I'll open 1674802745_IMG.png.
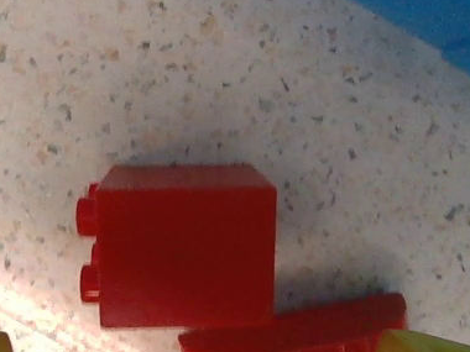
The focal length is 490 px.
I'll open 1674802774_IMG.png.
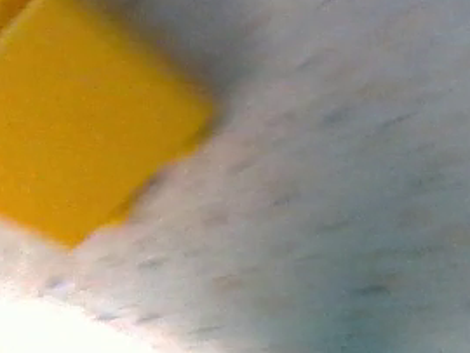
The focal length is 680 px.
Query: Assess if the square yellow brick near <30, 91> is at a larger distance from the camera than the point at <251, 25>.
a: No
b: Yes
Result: a
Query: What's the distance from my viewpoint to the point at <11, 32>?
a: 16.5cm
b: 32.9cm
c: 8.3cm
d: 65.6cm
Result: c
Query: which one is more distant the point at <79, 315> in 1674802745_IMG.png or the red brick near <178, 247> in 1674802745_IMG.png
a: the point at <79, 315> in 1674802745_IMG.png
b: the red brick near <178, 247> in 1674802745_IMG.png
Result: a
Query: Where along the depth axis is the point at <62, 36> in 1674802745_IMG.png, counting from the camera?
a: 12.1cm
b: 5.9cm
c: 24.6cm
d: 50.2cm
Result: a
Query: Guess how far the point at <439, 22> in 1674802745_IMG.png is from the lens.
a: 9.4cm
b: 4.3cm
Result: a
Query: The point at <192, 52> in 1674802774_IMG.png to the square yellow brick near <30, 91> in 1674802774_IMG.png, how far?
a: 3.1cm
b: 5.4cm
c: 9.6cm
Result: a
